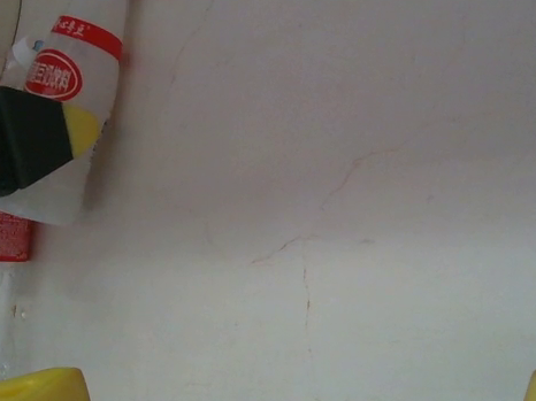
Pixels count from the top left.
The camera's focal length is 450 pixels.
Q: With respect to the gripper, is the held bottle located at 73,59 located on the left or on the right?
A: left
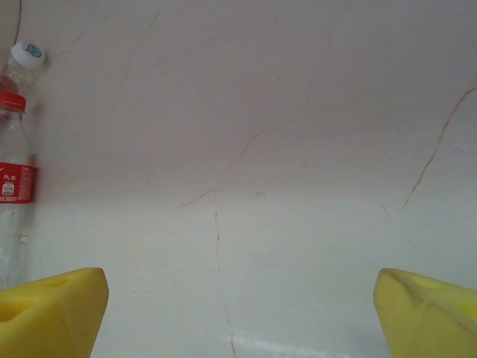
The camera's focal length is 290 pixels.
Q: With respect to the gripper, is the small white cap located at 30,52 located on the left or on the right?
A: left
